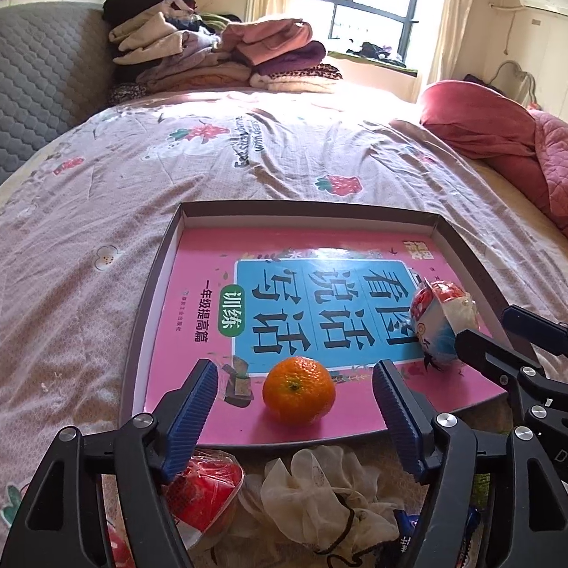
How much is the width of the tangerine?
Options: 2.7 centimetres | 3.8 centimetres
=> 3.8 centimetres
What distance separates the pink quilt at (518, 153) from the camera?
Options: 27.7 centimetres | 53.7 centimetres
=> 53.7 centimetres
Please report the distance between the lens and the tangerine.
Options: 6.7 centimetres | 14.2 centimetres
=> 14.2 centimetres
